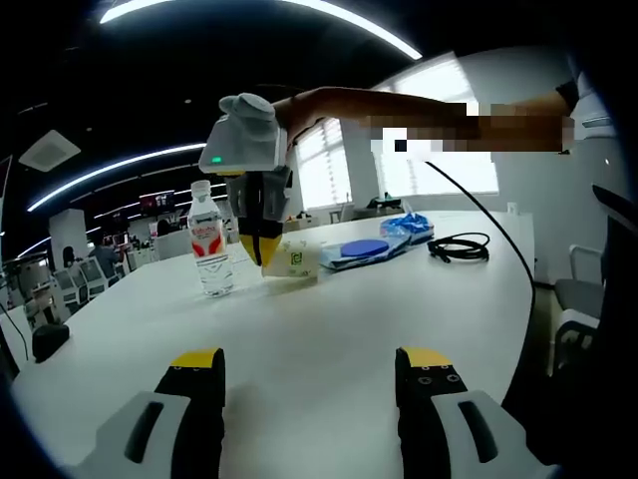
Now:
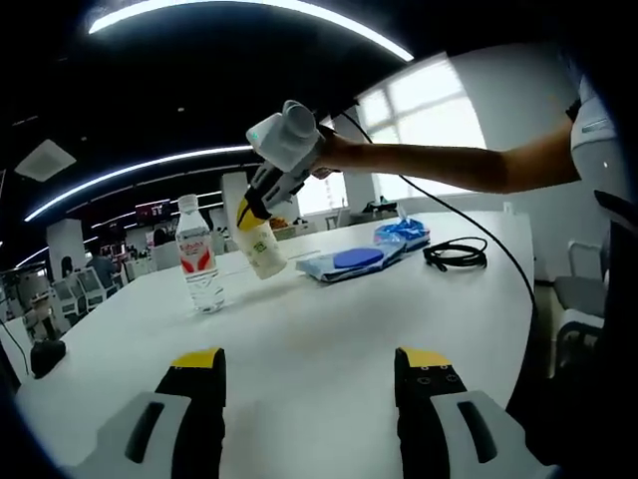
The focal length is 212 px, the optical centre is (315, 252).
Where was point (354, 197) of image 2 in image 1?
[358, 192]
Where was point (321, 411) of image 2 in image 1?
[335, 385]
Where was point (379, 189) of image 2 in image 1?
[383, 184]
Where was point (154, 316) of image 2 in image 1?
[160, 301]
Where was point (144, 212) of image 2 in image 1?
[148, 202]
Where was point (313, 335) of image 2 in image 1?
[323, 317]
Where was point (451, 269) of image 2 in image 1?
[454, 261]
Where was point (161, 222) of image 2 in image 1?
[165, 213]
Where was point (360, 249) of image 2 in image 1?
[366, 241]
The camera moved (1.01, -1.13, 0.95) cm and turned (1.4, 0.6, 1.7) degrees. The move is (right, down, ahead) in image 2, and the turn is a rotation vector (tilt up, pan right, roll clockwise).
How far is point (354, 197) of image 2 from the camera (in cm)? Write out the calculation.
In image 1: (358, 192)
Lens distortion: small
Without the rotation = (358, 192) rotated by (-1.4, -0.6, -1.7) degrees = (354, 196)
Parallax in y = 196 - 197 = -1 px, too small to triangulate
Estimated depth ≈ 352.8 cm
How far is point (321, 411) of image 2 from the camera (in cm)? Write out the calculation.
In image 1: (335, 385)
Lens distortion: too large to triangulate
Estimated depth ≈ 10.4 cm
